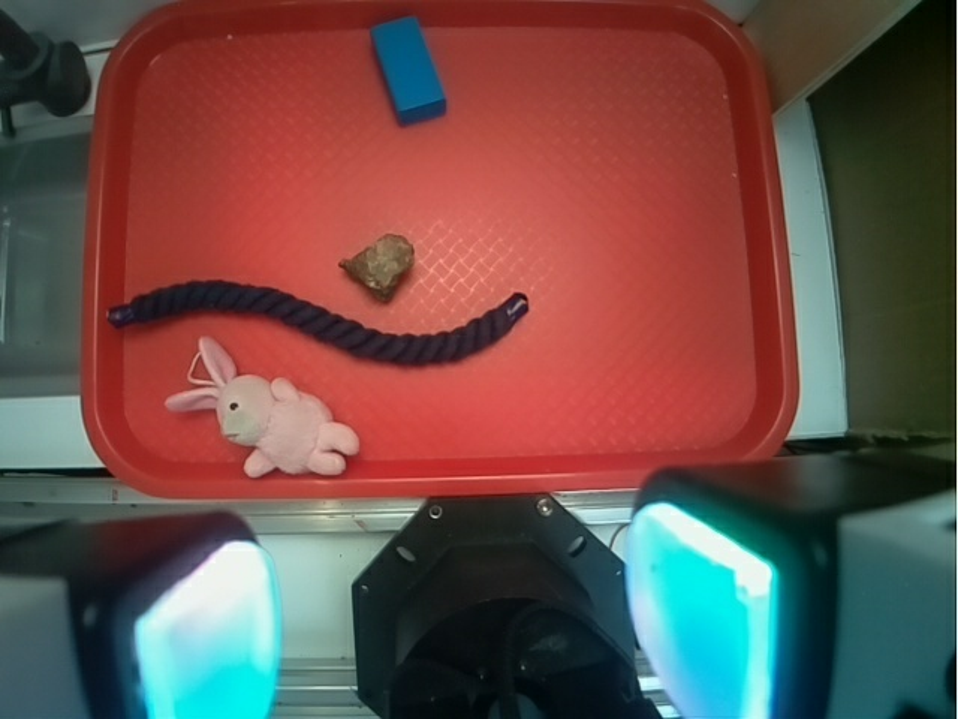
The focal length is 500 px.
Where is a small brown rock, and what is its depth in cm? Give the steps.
Pixel: (377, 267)
Edges: (361, 286), (403, 237)
Apparent size = √((403 - 361)² + (286 - 237)²) = 65 px
Actual size ≈ 3.6 cm
Distance = focal length · actual size / apparent size = 500 · 3.6 / 65 = 27.7 cm
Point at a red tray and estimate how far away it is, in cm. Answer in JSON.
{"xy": [764, 270], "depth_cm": 29.0}
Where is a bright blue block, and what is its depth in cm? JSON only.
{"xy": [407, 68], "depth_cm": 29.4}
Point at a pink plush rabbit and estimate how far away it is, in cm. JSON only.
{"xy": [270, 420], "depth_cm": 26.5}
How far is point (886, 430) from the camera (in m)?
0.263
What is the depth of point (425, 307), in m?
0.291
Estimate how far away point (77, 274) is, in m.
0.296
